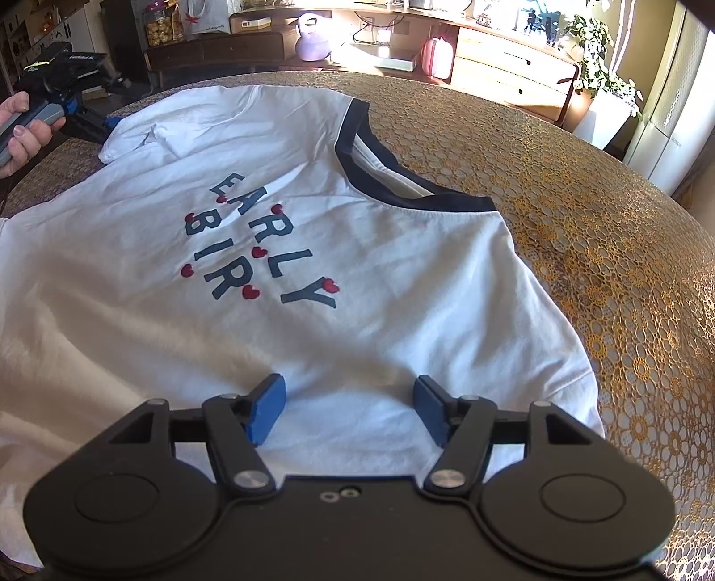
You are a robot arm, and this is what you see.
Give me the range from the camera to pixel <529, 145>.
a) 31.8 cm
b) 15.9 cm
a) 31.8 cm

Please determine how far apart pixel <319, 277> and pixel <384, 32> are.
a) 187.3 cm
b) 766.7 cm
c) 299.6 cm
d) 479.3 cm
a) 187.3 cm

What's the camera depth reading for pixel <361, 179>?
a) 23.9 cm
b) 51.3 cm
a) 23.9 cm

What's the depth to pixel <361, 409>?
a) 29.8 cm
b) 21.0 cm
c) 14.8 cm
c) 14.8 cm

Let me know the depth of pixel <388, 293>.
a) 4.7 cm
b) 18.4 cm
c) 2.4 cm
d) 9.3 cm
b) 18.4 cm

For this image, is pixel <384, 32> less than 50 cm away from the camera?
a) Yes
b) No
b) No

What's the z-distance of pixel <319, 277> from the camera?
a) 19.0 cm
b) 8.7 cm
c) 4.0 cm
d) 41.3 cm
a) 19.0 cm

